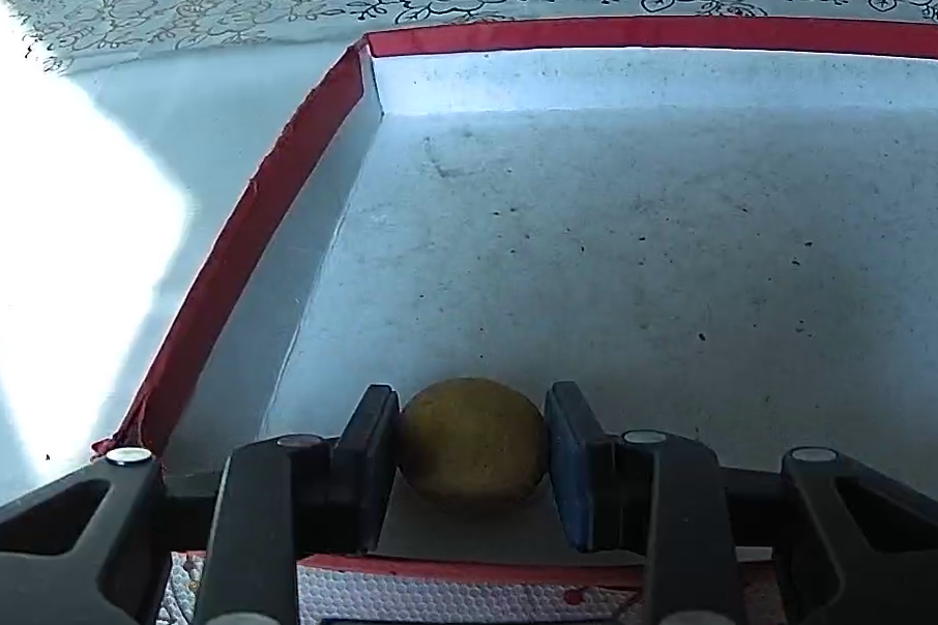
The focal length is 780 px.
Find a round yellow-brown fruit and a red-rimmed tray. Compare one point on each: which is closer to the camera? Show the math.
Round yellow-brown fruit: pixel (473, 442), depth ≈ 13.4 cm
Red-rimmed tray: pixel (687, 33), depth ≈ 26.4 cm
Compare the depths: 13.4 < 26.4
Closer to the camera: round yellow-brown fruit
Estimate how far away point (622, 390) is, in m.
0.182
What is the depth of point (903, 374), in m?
0.171
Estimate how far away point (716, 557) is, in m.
0.072
